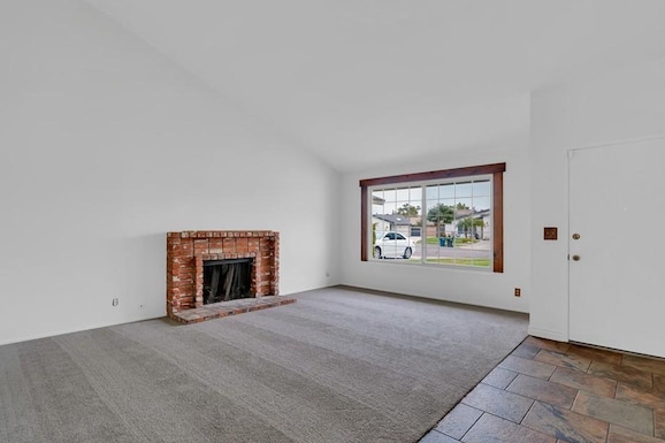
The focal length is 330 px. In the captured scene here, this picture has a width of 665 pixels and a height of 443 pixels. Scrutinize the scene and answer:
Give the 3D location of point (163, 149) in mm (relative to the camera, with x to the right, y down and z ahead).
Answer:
(-2312, -993, 4644)

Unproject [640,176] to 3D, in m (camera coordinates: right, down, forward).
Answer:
(2.92, -0.42, 3.08)

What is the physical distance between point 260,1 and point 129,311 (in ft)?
13.0

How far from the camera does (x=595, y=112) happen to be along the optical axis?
3307 mm

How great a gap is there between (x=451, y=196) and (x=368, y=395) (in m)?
4.07

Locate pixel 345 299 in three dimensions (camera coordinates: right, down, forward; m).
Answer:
(0.23, 1.31, 5.54)

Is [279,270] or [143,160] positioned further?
[279,270]

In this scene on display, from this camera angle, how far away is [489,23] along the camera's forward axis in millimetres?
2965

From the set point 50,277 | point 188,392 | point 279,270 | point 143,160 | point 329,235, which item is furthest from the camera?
point 329,235

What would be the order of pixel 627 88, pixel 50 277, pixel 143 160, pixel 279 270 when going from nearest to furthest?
1. pixel 627 88
2. pixel 50 277
3. pixel 143 160
4. pixel 279 270

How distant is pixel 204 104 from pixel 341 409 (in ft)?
15.1

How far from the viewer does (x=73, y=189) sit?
12.8 ft

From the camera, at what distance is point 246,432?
1.96m

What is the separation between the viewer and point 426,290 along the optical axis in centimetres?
574

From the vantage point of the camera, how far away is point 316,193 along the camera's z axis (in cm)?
664

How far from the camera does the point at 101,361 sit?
9.89 ft

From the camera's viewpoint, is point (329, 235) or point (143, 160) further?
point (329, 235)

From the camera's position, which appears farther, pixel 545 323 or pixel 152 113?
pixel 152 113

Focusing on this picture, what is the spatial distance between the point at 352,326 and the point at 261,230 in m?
2.39

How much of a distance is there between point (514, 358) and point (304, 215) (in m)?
4.26

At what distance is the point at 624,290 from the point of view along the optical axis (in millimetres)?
3143

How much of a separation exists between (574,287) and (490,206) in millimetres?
1933

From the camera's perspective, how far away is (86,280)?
398 centimetres
